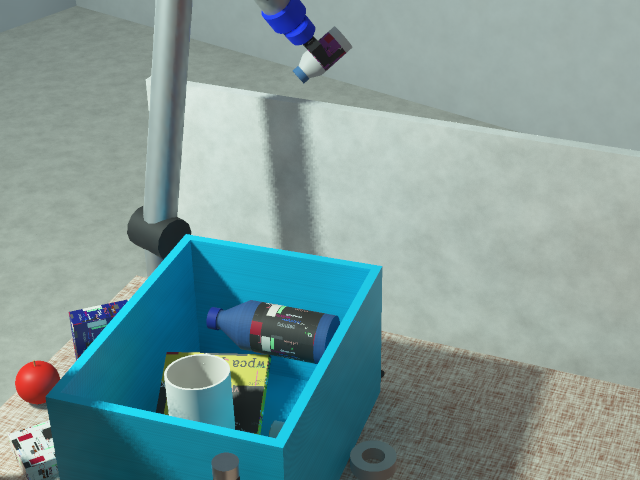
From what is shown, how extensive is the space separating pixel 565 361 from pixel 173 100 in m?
0.759

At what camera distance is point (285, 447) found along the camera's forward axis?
1269 millimetres

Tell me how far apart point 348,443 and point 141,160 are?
2.880m

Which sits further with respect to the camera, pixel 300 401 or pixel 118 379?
pixel 118 379

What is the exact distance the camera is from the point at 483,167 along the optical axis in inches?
68.69

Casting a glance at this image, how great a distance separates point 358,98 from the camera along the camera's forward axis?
475.1 centimetres

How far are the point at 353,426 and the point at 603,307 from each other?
0.477 meters

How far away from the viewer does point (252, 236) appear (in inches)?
78.30

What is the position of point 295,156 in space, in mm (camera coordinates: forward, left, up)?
(1872, 40, 138)

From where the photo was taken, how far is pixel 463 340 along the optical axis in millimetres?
1918

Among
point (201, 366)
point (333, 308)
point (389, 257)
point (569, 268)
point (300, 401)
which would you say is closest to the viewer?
point (300, 401)

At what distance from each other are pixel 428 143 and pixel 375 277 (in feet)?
0.984

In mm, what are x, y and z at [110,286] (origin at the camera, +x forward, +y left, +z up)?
(3530, 651, -144)

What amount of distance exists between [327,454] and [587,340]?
570 mm

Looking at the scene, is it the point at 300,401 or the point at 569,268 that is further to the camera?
the point at 569,268

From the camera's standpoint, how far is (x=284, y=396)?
1685mm

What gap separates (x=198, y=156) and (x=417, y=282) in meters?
0.432

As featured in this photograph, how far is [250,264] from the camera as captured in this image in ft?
5.389

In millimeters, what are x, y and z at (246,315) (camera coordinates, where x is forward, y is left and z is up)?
(1502, 97, -100)

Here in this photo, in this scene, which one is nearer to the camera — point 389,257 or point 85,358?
point 85,358

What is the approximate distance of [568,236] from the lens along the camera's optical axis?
1.744 metres

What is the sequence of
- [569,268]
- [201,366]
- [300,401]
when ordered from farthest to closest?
[569,268] > [201,366] > [300,401]

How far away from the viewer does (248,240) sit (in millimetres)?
1997
